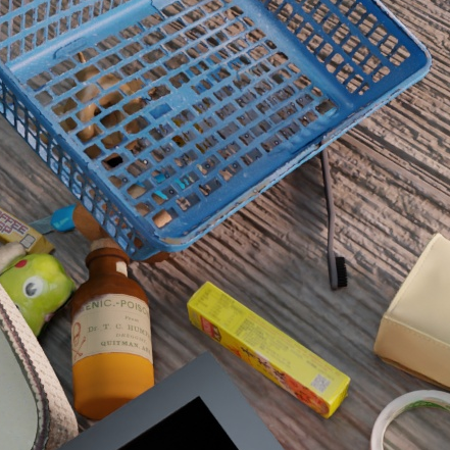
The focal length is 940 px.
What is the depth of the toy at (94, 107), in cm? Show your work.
Edges: (54, 107), (144, 106)
Actual span ≈ 8.5 cm
Span in pixels = √((144 - 54)² + (107 - 106)²) = 90 px
Distance from the camera = focal length · actual span / span in pixels = 940 · 8.5 / 90 = 88.8 cm
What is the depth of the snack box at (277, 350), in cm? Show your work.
Edges: (191, 296), (342, 401)
Actual span ≈ 15.3 cm
Span in pixels = √((342 - 191)² + (401 - 296)²) = 184 px
Distance from the camera = focal length · actual span / span in pixels = 940 · 15.3 / 184 = 78.2 cm
